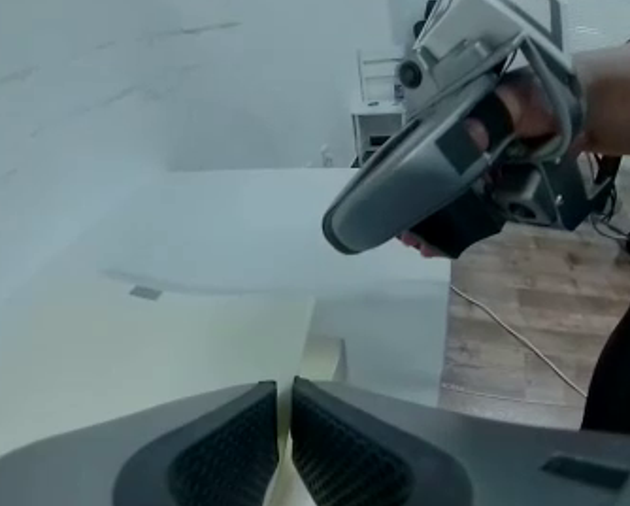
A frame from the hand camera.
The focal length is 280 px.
Input: Is the spot at (82, 21) at a shallower depth than the spot at (451, 50)? Write 1 for yes and 0 for no.
Output: 0
Input: Is the spot at (395, 261) at a shallower depth than the spot at (246, 112)? Write 1 for yes and 0 for no.
Output: 1
Input: Is the spot at (189, 189) at a shallower depth than the spot at (393, 144)? Write 1 for yes and 0 for no.
Output: 0
Input: What depth would a depth sensor at the camera report for the spot at (461, 204)?
Output: approx. 16.0 cm
